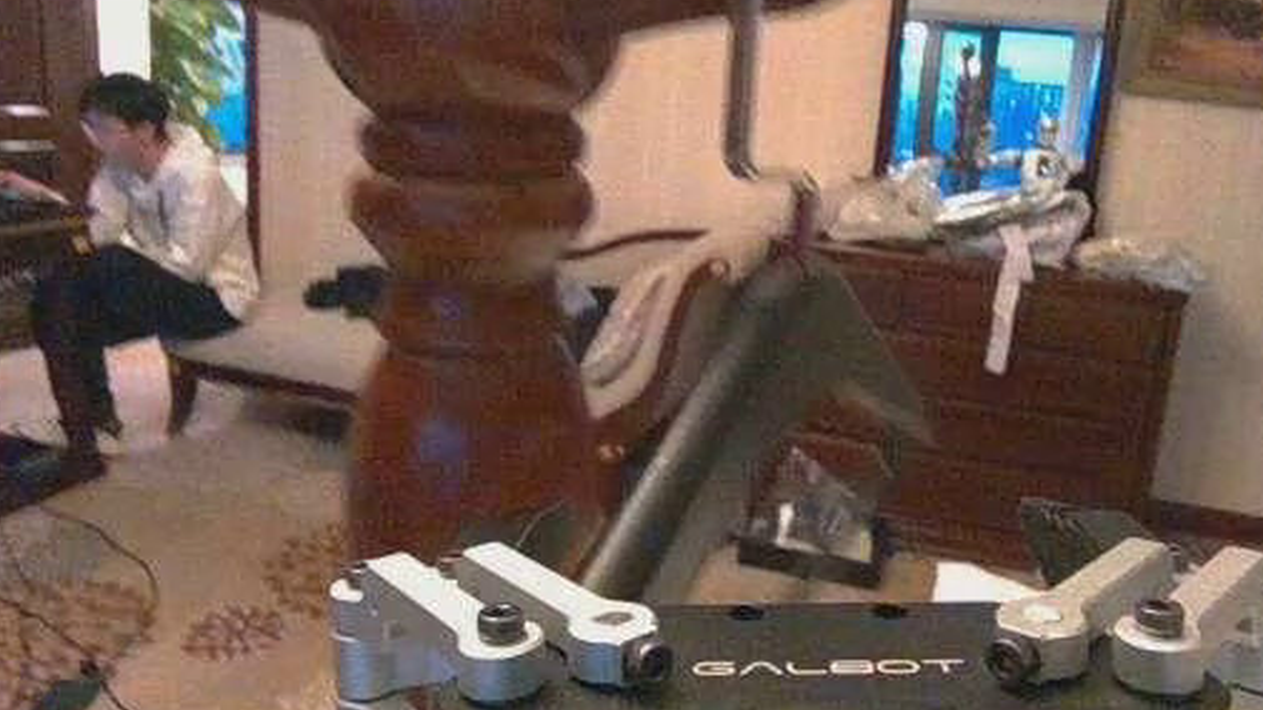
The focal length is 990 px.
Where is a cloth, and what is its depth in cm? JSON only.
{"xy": [181, 216], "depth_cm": 292.8}
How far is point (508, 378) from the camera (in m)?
0.295
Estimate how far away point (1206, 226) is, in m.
3.124
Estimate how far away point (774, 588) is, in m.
2.627
